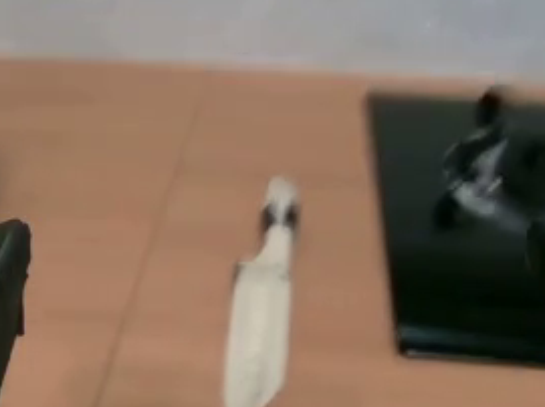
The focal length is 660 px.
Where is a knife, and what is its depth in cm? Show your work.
Location: (261, 291)
Edges: (233, 302), (289, 308)
Size in the image = √((289 − 233)² + (308 − 302)²) = 56 px
True size ≈ 4.0 cm
Depth = focal length × true size ÷ size in the image = 660 × 4.0 ÷ 56 = 47.1 cm
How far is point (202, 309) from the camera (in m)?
0.483
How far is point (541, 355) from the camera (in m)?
0.434
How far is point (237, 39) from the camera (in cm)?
79.8
